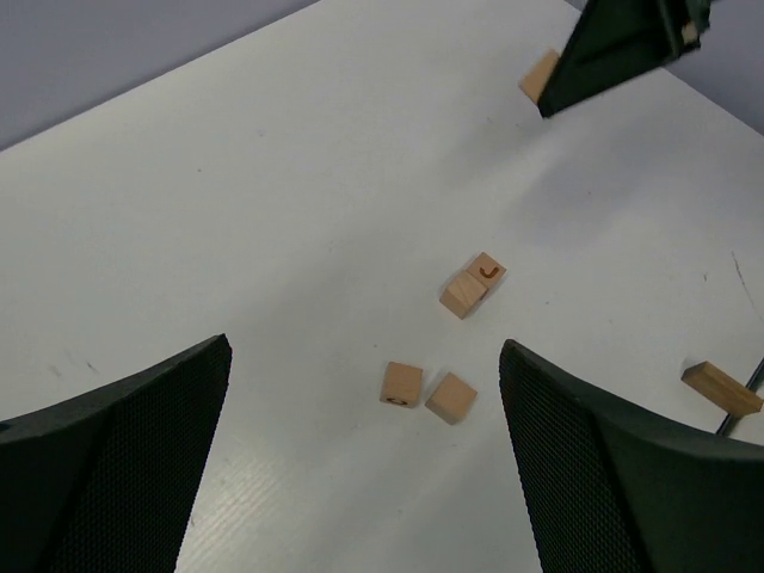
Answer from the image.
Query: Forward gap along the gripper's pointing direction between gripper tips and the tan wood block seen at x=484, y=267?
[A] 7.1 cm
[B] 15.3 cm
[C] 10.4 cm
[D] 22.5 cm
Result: D
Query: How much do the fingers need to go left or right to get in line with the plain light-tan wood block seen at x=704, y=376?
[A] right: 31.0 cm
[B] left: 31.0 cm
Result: A
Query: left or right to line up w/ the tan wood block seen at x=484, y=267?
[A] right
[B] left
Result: A
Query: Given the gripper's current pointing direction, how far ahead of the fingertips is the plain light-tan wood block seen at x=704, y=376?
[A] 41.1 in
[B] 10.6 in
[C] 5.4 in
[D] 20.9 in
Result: C
